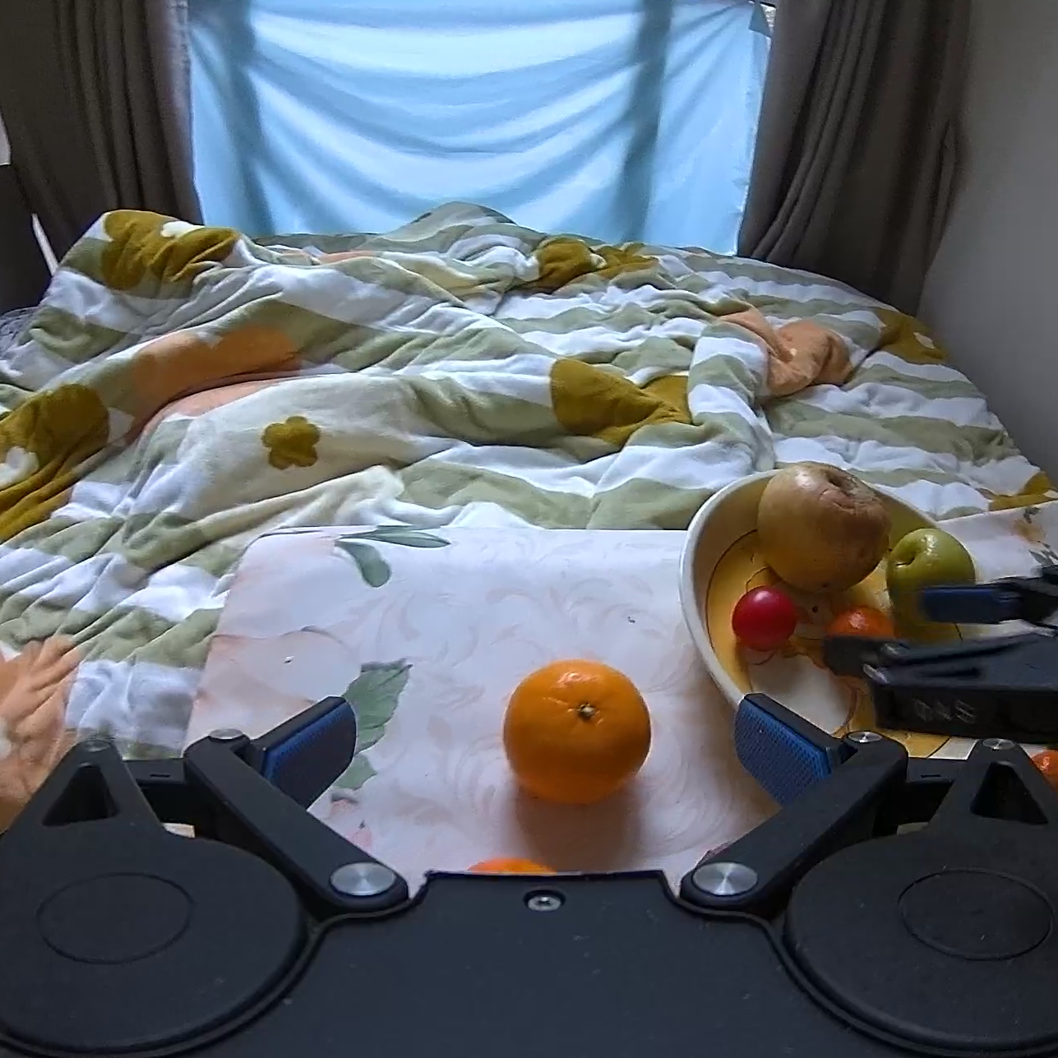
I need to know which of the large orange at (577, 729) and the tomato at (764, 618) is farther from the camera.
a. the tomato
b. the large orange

a

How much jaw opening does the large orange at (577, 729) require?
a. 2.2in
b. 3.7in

a

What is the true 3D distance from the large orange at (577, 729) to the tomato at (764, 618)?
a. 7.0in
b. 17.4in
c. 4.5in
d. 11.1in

c

